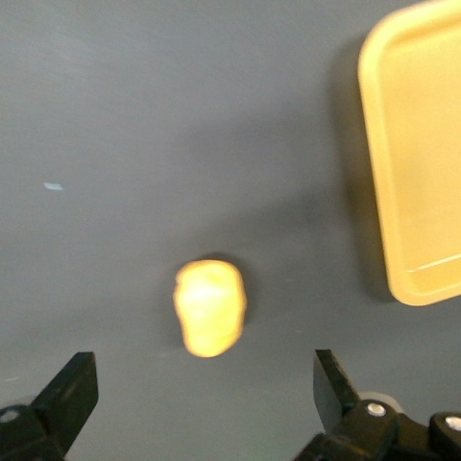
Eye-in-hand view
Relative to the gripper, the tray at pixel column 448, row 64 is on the right.
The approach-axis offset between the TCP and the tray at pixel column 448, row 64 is 16.1 cm.
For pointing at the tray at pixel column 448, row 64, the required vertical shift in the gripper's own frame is up.
